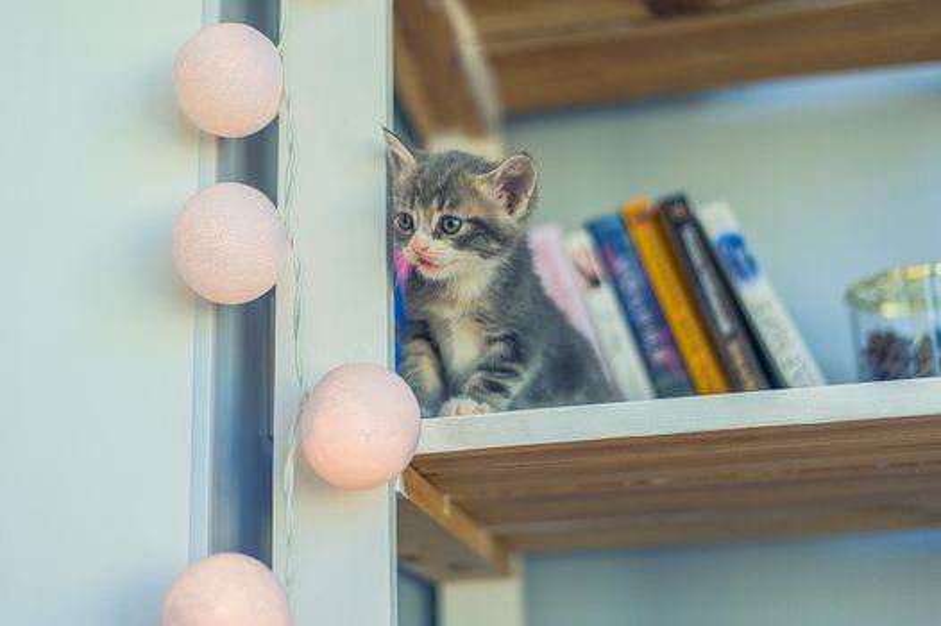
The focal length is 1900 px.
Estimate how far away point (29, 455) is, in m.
1.304
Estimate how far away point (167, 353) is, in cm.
131.6
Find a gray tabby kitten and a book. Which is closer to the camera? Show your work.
Gray tabby kitten: at (480, 292), depth ≈ 142.6 cm
Book: at (712, 296), depth ≈ 159.5 cm
Comparison: 142.6 < 159.5
Closer to the camera: gray tabby kitten
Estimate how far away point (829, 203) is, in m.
1.852
